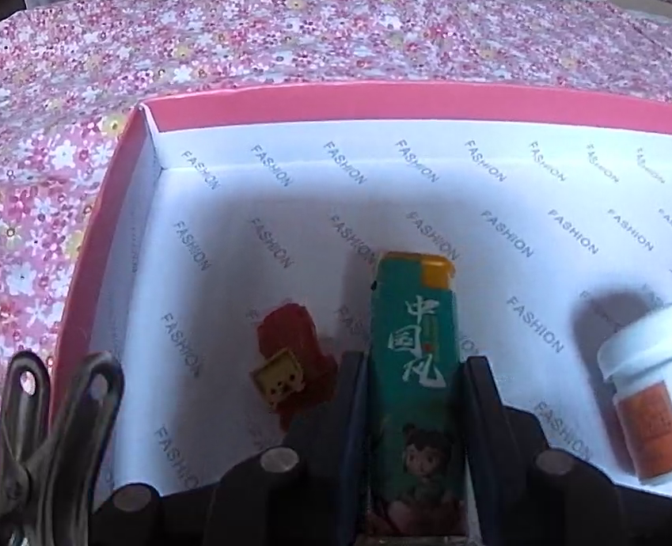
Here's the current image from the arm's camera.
Can you tell if the spot at (195, 78) is more than 390 mm away from the camera?
Answer: No.
Is the spot at (89, 278) in excess of 68 mm from the lens?
Answer: Yes.
I'd like the distance from the camera to the spot at (577, 333). In millimetres, please. Just the number.
Answer: 139
